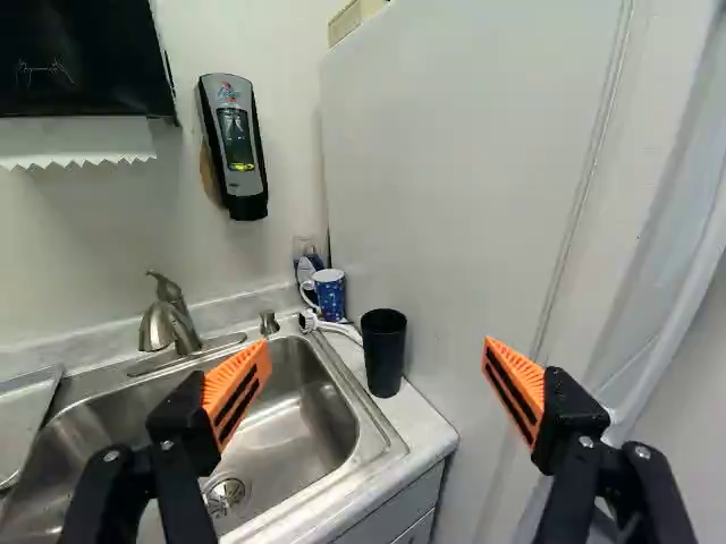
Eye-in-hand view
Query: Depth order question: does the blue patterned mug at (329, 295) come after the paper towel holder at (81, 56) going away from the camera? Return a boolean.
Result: True
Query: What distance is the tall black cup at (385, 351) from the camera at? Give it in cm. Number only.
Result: 48.8
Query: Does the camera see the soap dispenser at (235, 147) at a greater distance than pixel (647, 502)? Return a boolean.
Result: True
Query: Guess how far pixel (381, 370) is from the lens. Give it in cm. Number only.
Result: 51.3
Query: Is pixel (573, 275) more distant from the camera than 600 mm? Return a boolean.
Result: False
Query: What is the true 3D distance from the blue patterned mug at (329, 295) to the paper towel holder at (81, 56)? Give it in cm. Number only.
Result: 59.5
